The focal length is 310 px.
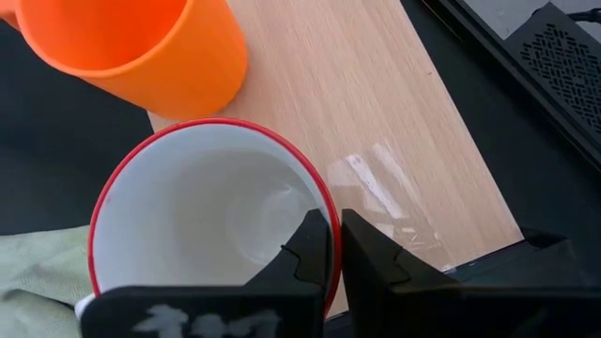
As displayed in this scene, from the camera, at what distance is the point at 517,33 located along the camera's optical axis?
0.632 meters

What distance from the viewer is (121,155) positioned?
37.5cm

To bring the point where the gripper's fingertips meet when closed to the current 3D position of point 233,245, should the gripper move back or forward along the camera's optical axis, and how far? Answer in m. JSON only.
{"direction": "forward", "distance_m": 0.040}

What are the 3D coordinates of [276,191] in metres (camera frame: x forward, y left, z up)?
(0.148, 0.012, -0.010)

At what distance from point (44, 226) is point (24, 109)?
0.518 ft

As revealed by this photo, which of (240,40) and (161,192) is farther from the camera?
(240,40)

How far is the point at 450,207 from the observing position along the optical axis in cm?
19.5

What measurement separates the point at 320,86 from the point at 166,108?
0.101 meters

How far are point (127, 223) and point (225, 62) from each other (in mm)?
103

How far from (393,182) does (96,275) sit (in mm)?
167

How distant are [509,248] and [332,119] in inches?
5.36

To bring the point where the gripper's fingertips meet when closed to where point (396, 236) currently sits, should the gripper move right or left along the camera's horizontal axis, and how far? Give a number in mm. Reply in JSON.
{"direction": "right", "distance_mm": 52}

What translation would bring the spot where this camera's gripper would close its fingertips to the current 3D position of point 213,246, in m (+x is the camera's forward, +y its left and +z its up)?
(0.035, 0.052, -0.017)

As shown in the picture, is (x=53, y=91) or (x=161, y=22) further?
(x=53, y=91)

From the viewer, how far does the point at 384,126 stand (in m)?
0.205

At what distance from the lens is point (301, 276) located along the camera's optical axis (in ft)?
0.199

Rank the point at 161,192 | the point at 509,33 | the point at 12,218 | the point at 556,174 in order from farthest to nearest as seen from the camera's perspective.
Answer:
the point at 509,33 → the point at 12,218 → the point at 556,174 → the point at 161,192

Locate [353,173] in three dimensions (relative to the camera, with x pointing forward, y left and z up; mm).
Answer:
(205, -35, -1)

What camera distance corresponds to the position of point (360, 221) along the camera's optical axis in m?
0.095

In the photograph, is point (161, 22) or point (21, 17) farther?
point (161, 22)

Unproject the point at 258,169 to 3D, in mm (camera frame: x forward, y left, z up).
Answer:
(136, 19, 1)

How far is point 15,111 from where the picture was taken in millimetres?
396

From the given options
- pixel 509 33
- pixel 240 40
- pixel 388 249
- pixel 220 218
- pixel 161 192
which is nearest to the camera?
pixel 388 249

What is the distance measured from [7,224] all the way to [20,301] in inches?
5.83

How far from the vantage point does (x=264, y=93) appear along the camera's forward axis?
216mm

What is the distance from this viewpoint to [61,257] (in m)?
0.317

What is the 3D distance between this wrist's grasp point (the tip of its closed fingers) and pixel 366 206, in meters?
0.098
